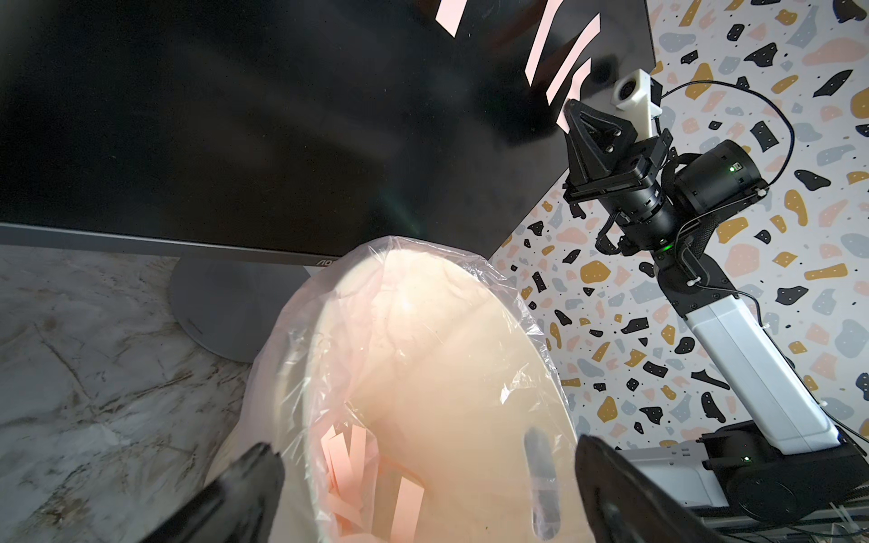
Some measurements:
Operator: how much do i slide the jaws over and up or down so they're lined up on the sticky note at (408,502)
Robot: Left 16 millimetres; down 164 millimetres.
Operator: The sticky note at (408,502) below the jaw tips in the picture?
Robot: Yes.
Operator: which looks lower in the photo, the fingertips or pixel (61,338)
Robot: The fingertips.
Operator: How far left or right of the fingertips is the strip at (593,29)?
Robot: Right 152 millimetres.
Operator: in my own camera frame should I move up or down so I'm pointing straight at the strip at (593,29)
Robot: Up.
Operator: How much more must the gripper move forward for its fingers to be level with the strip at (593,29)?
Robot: 289 millimetres.
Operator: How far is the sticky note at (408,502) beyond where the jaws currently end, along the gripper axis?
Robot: 79 millimetres.
